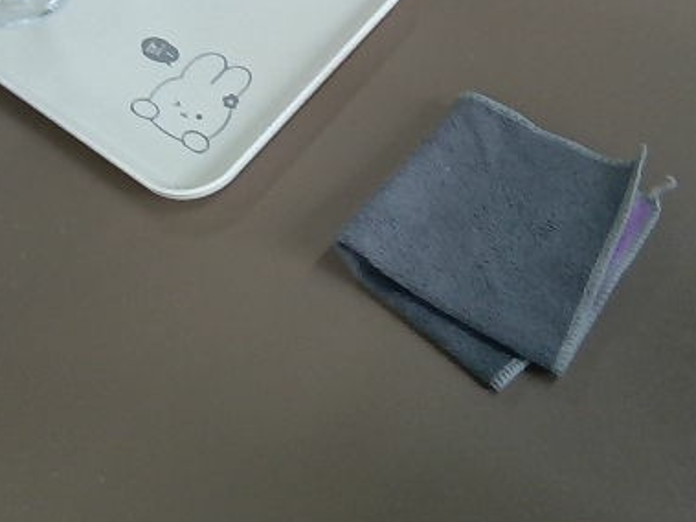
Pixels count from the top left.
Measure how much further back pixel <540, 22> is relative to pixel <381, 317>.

Just about 7.8cm.

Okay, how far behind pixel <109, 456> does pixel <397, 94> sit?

Around 8.6cm deeper.

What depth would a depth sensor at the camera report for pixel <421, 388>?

It's about 41.2cm away.

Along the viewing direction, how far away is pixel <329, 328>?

42.8cm.

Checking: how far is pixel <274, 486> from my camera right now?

I'd estimate 39.5cm.

